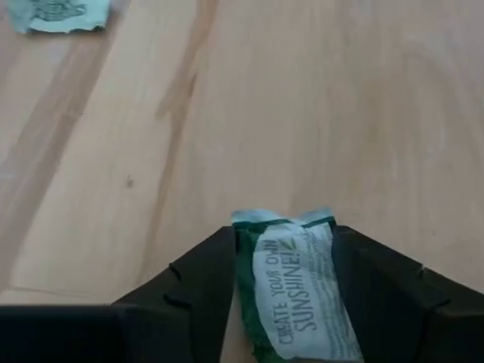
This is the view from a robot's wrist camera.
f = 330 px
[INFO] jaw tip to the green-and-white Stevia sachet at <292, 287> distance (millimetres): 17
